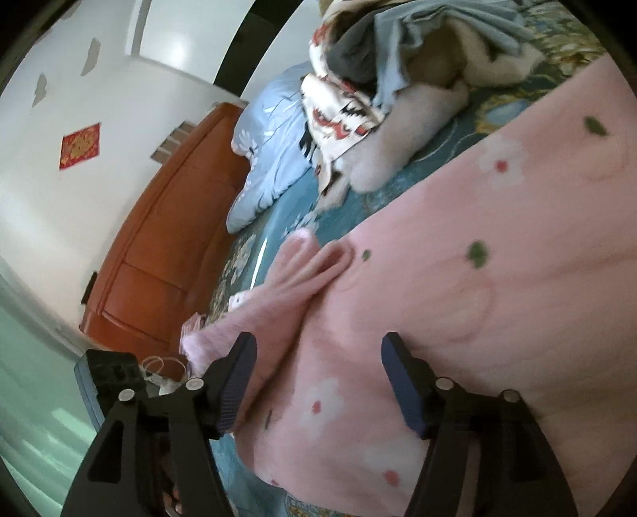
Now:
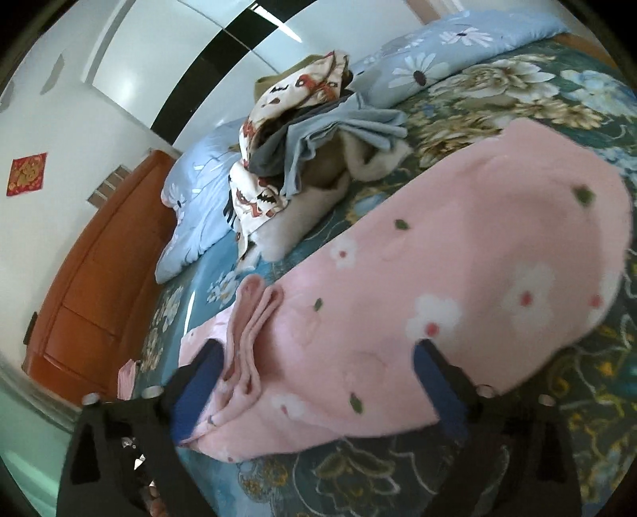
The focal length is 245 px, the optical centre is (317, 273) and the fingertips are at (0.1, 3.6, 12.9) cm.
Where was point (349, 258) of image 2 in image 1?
[513, 174]
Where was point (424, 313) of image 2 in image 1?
out of view
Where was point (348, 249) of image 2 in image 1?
[510, 158]
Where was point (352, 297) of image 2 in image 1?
[545, 239]
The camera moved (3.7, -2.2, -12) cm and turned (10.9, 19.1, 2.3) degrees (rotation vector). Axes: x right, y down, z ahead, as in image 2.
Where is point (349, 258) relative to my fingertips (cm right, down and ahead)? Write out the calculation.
Same point in image 1: (513, 174)
Lens distortion: too large to triangulate
Depth by eye ~ 24.4 cm
Right of the camera = (x - centre x) * depth / focal length = (349 - 317) * 24.4 / 245 = 3.2 cm
Down from the camera = (y - centre y) * depth / focal length = (258 - 273) * 24.4 / 245 = -1.5 cm
From the fingertips = (right, down, depth) - fingertips = (3.2, -1.5, 24.4) - (0.1, 3.6, 12.9) = (3.1, -5.1, 11.5) cm
If I closed now, would that point be between the fingertips? no
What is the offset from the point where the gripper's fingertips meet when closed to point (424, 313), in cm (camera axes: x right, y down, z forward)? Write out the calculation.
Same point in image 1: out of view, so can't triangulate
Depth by eye ~ 15.5 cm
Right of the camera ~ 7.3 cm
Down from the camera ~ 2.7 cm
From the fingertips = (right, down, depth) - fingertips = (7.3, 2.7, 15.5) - (0.1, 3.6, 12.9) = (7.2, -0.9, 2.6) cm
If I closed now, would that point be between the fingertips? no
